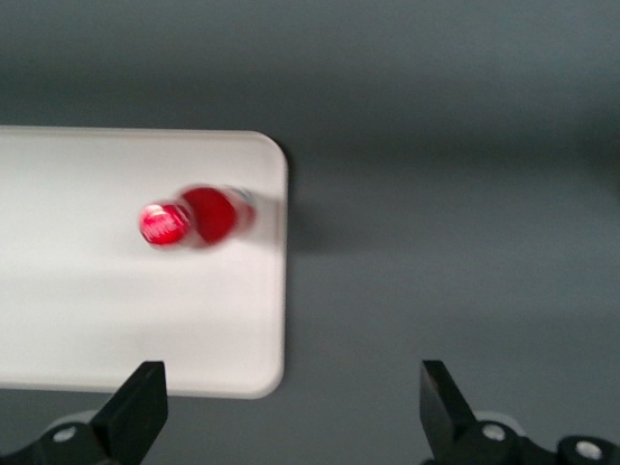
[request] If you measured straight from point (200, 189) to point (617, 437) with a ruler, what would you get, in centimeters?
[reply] Roughly 48.8 cm in a straight line.
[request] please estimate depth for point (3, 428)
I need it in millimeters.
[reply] Somewhere near 464 mm.
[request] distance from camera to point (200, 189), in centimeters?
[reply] 32.1 cm from the camera.
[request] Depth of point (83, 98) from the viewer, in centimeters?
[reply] 43.5 cm or so.
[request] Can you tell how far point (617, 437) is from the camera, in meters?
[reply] That's 0.449 m.
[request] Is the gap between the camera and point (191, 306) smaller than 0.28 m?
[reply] nope
